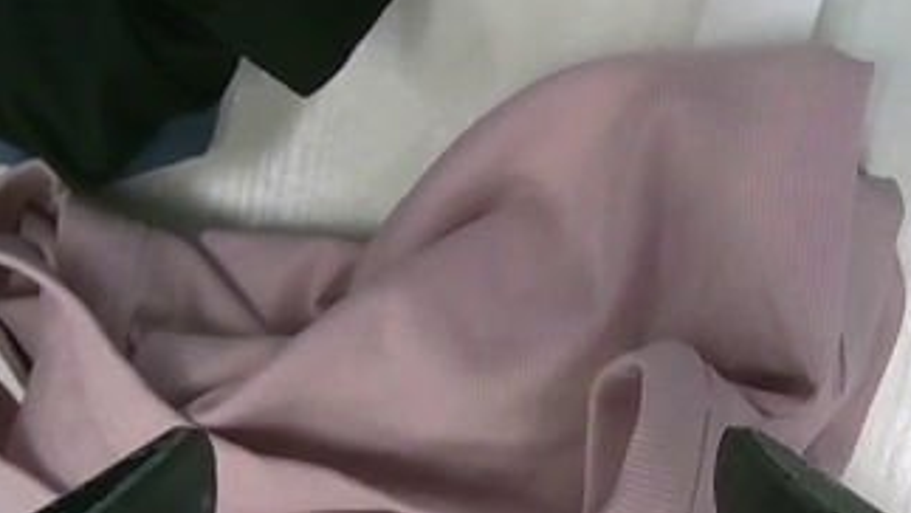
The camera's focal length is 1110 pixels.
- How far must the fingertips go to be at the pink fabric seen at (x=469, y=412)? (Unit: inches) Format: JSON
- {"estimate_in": 5.6}
